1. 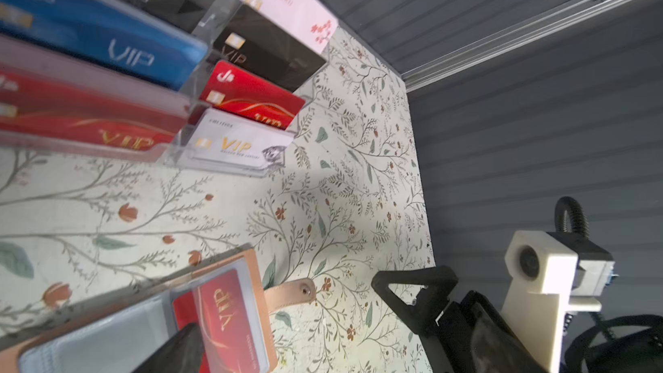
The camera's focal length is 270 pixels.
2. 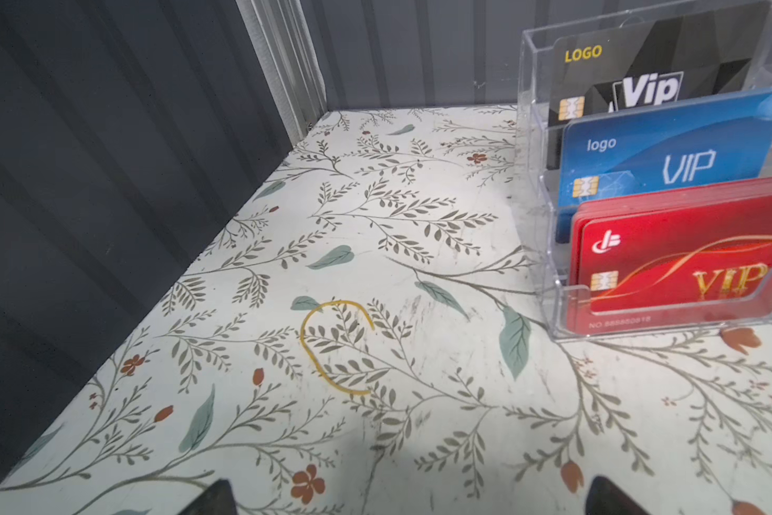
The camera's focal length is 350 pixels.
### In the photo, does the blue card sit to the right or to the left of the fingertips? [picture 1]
Left

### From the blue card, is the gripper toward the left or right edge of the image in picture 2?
Left

